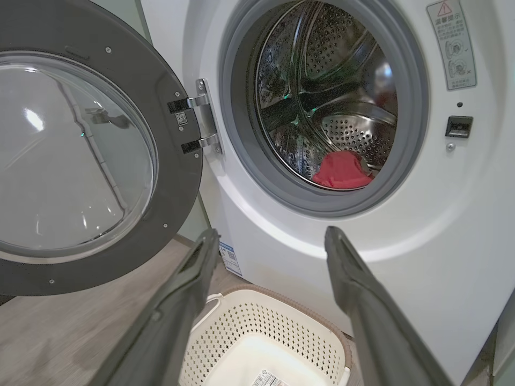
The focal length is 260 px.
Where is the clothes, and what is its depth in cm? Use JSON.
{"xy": [342, 171], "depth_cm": 52.9}
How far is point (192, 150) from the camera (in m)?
0.493
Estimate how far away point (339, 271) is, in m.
0.084
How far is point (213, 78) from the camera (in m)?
0.443
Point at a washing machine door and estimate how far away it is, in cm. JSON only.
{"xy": [39, 156], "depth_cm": 36.1}
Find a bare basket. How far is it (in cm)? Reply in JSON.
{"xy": [270, 327], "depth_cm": 57.7}
